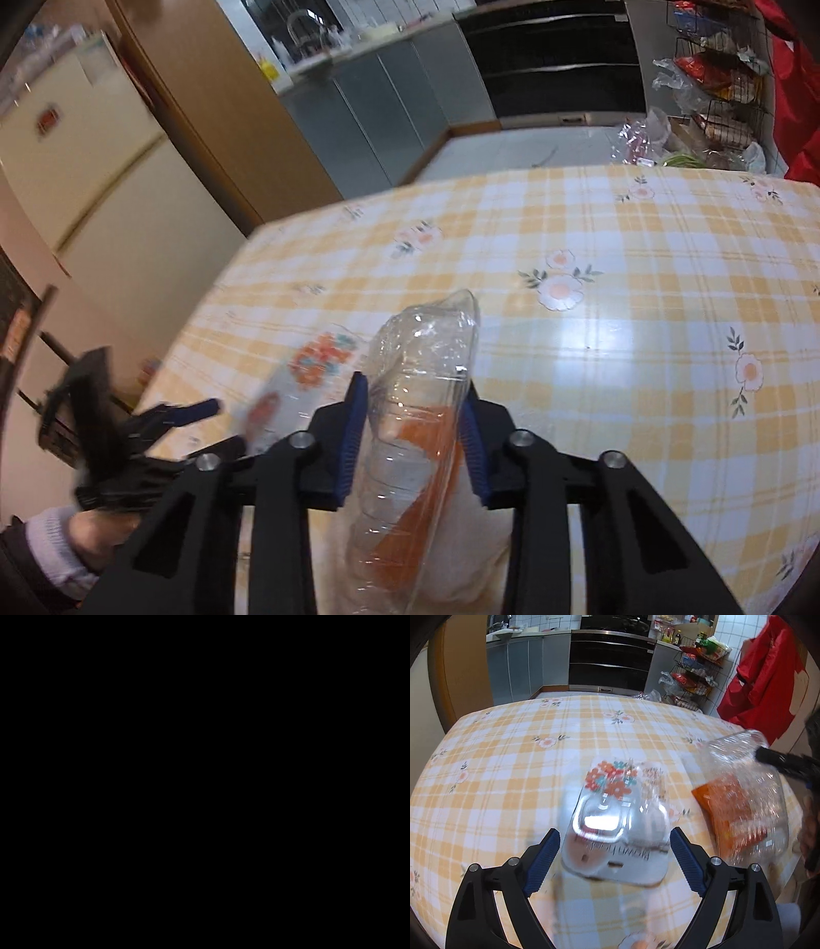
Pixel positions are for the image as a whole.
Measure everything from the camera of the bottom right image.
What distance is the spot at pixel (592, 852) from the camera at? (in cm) The spot at pixel (592, 852) has a depth from the camera of 14.8 cm.
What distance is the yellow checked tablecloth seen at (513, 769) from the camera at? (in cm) The yellow checked tablecloth seen at (513, 769) has a depth from the camera of 19.8 cm.
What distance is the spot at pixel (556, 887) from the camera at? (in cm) The spot at pixel (556, 887) has a depth from the camera of 12.2 cm.
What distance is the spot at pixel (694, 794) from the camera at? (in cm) The spot at pixel (694, 794) has a depth from the camera of 21.7 cm.
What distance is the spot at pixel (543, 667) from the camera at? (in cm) The spot at pixel (543, 667) has a depth from the camera of 128.5 cm.
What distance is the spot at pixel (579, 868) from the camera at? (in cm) The spot at pixel (579, 868) has a depth from the camera of 13.7 cm.
